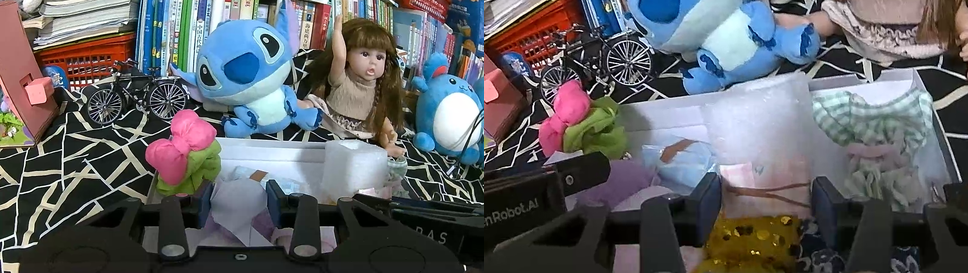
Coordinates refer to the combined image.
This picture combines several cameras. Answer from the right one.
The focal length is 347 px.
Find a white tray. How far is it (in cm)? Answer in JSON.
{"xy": [943, 156], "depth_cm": 18.2}
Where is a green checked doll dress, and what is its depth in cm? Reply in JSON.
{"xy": [872, 118], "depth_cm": 18.6}
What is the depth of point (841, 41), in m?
0.388
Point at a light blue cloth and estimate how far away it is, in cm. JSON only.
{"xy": [677, 159], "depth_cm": 26.5}
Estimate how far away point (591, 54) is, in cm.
44.0
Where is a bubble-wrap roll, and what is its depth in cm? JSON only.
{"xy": [756, 118], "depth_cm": 16.2}
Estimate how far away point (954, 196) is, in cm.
15.4
